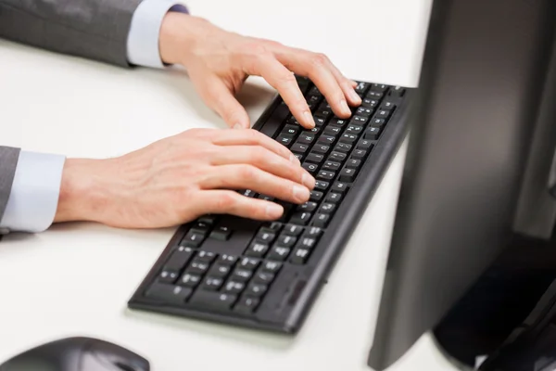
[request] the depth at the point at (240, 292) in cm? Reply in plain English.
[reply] Around 112.6 centimeters.
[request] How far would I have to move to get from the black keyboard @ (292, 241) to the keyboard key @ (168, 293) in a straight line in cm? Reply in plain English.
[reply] Somewhere around 12.3 centimeters.
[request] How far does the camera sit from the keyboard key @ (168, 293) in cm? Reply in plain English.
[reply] The depth is 113.9 centimeters.
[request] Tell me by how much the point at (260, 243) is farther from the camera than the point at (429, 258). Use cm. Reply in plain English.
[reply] My estimate is 21.5 centimeters.
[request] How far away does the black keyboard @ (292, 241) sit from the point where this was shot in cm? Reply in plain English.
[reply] About 118.0 centimeters.
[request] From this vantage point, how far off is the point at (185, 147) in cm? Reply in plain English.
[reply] Roughly 128.9 centimeters from the viewpoint.
